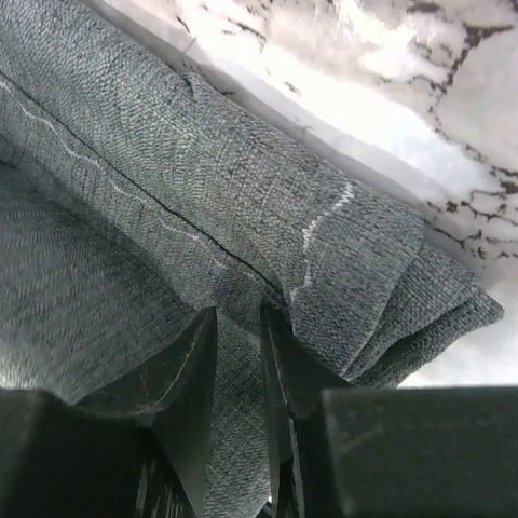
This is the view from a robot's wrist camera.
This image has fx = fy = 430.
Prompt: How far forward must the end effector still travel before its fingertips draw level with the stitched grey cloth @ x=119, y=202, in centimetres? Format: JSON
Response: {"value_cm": 2.8}

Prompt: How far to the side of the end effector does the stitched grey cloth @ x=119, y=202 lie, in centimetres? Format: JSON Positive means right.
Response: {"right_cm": -4.0}

